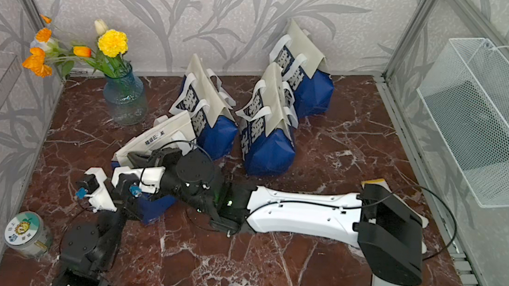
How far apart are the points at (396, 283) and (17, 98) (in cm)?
101.8
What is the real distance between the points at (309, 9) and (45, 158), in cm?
92.6
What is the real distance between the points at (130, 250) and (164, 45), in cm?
66.0
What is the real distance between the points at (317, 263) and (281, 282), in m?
0.103
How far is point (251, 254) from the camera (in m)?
0.839
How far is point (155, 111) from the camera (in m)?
1.135
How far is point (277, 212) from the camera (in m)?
0.537
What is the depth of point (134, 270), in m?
0.818
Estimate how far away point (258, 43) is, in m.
1.186
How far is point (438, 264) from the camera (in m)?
0.825
